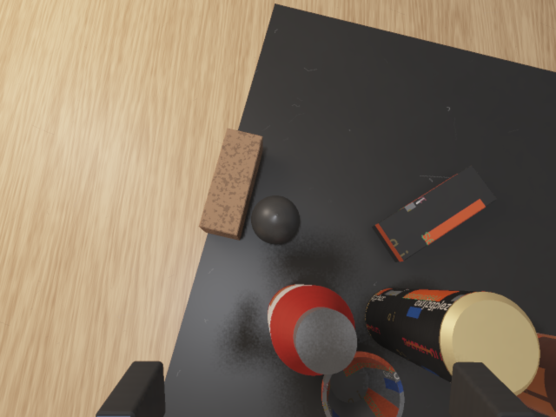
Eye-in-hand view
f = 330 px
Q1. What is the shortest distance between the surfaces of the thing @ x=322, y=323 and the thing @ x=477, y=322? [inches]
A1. 1.4 in.

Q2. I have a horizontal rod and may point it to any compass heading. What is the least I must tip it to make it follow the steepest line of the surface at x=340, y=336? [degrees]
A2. 0°.

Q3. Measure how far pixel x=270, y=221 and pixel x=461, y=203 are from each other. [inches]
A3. 7.0 in.

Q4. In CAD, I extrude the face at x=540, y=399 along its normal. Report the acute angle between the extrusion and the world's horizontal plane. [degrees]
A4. 0°.

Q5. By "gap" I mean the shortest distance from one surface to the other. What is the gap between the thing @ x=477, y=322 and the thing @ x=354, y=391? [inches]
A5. 0.4 in.

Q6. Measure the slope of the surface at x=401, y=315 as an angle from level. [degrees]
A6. 90°.

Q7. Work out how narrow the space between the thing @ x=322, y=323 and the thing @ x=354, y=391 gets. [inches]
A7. 0.5 in.

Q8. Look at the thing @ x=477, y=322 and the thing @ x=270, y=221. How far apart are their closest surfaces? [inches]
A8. 3.5 in.

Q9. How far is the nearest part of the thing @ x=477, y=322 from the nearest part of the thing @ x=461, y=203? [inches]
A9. 0.9 in.

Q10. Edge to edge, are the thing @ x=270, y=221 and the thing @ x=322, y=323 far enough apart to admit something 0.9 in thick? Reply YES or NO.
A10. YES.

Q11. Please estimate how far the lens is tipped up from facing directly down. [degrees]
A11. 13°.

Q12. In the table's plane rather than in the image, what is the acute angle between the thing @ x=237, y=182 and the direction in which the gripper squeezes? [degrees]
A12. 77°.

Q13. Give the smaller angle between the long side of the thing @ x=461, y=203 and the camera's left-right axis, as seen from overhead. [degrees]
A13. 31°.

